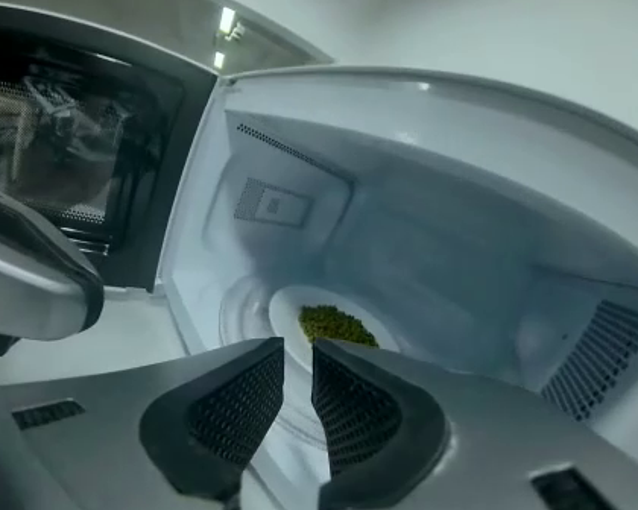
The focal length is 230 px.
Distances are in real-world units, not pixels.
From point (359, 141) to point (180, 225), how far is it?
0.619 ft

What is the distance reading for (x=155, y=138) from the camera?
15.5cm

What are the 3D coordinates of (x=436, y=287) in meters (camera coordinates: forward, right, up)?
(0.298, 0.157, -0.046)

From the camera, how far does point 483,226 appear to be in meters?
0.241

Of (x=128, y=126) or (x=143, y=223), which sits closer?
(x=128, y=126)

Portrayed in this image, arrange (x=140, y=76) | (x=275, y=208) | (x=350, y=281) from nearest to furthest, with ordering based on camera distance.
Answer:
(x=140, y=76), (x=275, y=208), (x=350, y=281)

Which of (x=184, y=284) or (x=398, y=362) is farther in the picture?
(x=184, y=284)

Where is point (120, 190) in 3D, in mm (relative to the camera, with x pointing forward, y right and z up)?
(162, -182, 55)

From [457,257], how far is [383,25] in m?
2.430

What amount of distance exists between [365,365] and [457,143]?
84mm

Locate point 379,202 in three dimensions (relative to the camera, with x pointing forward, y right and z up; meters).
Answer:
(0.354, 0.096, 0.081)

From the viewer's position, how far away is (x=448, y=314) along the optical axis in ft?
0.928

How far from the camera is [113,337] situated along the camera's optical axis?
162mm

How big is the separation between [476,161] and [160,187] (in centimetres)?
23.0

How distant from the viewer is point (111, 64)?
0.328 ft

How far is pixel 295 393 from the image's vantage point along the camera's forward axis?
0.538ft

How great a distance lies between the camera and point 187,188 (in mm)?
190

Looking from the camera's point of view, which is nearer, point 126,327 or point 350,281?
point 126,327

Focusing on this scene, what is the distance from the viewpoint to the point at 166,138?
159mm

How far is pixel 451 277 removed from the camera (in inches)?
11.26

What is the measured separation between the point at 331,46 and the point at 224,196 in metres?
2.268

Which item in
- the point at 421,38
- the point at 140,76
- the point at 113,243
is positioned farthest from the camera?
the point at 421,38

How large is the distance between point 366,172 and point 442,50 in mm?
1523
